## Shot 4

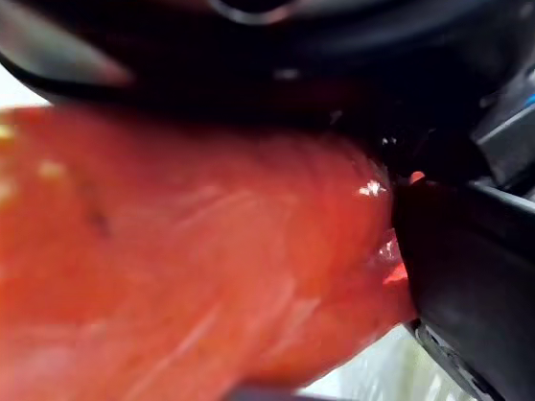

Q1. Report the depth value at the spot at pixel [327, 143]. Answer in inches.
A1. approx. 2.7in

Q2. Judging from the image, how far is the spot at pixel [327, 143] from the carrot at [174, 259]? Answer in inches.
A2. approx. 1.7in

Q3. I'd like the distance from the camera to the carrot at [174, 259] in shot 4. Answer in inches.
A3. approx. 1.9in

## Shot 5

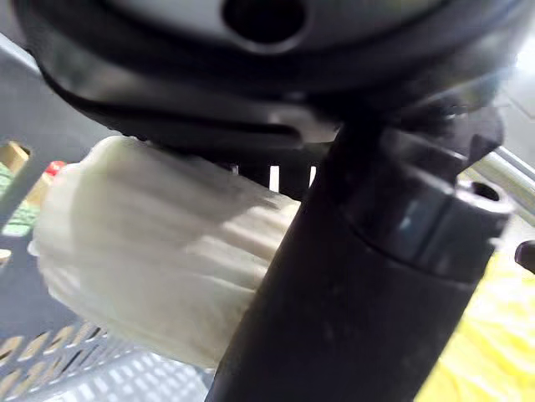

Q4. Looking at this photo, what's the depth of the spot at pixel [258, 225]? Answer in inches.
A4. approx. 2.9in

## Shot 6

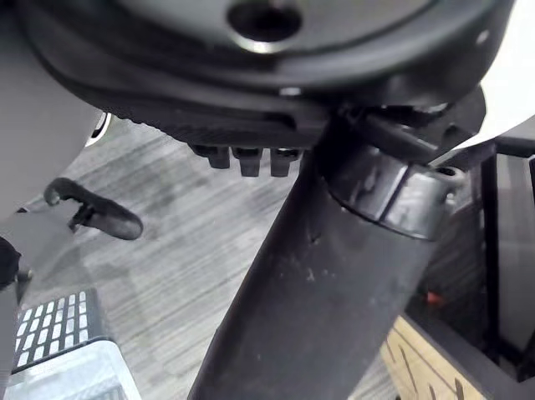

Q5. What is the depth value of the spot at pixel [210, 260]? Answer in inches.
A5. approx. 28.2in

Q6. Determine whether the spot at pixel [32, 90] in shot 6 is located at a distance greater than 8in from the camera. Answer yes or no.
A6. no

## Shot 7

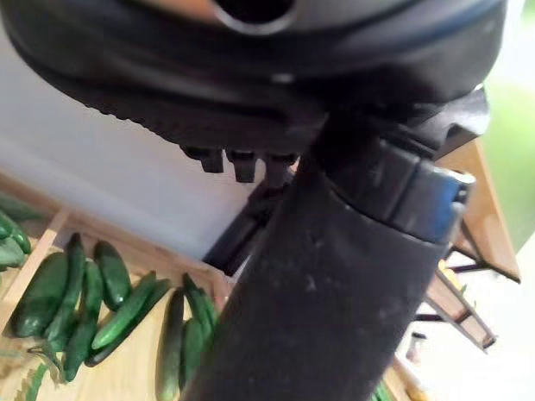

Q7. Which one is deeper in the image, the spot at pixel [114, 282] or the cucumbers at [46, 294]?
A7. the spot at pixel [114, 282]

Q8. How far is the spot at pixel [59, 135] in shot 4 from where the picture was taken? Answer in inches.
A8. approx. 1.8in

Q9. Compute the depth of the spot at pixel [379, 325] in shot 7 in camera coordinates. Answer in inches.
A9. approx. 2.2in

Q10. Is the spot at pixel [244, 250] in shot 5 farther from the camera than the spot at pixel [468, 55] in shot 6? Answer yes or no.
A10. yes

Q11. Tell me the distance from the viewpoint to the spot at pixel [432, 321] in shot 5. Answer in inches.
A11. approx. 1.9in

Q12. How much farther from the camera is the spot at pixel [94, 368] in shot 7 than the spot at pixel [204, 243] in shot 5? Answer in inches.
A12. 12.0in

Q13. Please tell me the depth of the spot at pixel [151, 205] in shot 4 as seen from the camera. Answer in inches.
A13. approx. 2.0in

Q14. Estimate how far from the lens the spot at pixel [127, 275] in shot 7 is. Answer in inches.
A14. approx. 20.1in

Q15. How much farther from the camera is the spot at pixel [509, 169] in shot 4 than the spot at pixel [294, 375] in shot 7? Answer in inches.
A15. 1.0in

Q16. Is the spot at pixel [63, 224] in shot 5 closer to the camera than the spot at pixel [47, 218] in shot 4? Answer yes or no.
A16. no

